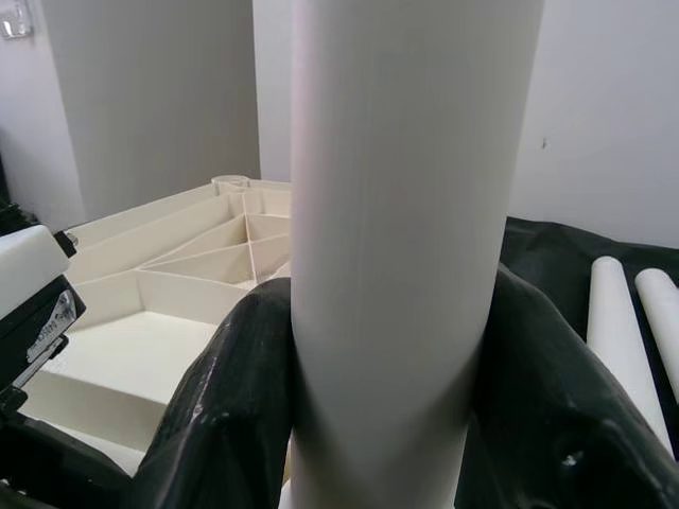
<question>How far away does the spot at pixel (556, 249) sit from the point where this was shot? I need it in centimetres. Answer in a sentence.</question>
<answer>From the lens, the spot at pixel (556, 249) is about 46.4 cm away.</answer>
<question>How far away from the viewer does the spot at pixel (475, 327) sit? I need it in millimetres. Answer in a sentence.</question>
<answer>The spot at pixel (475, 327) lies at roughly 66 mm from the camera.</answer>
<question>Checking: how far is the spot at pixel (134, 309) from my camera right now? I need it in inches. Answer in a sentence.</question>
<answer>Measured from the camera, the spot at pixel (134, 309) is 11.6 in away.</answer>
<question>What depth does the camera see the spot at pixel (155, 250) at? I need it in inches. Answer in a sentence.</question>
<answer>From the lens, the spot at pixel (155, 250) is about 15.3 in away.</answer>
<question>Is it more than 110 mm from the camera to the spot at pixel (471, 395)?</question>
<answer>Nope.</answer>
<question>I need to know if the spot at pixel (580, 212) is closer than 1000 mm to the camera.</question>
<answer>Yep.</answer>
